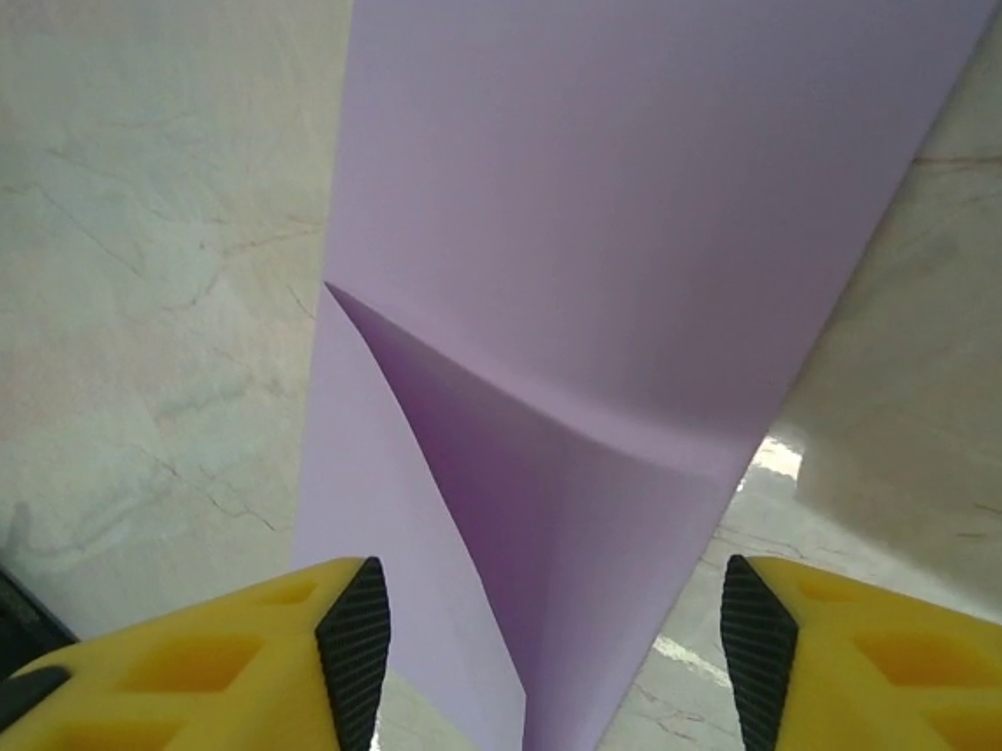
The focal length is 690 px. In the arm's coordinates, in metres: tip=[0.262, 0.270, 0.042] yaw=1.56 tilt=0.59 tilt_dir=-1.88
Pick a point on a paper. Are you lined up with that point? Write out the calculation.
Paper: pixel (635, 128)
Spot straight below the gripper: (655, 489)
Gap right in the image ≈ -0.004 m
Gap up in the image ≈ 0.060 m
Image right, in the arm's axes = (cos(yaw), sin(yaw)) = (cos(1.56), sin(1.56)) = (0.011, 1.000)
Image up, in the arm's axes = (-sin(yaw), cos(yaw)) = (-1.000, 0.011)
Move = gap right · image right + gap up · image up = -0.004 · (0.011, 1.000) + 0.060 · (-1.000, 0.011) = (-0.060, -0.003) m
Goal = tip + move = (0.262, 0.270) + (-0.060, -0.003) = (0.202, 0.267) m
Distance to move = √((-0.060)² + (-0.003)²) = 0.060 m
Lined up (within 0.02 m)? 0.060 ≥ 0.02, so no
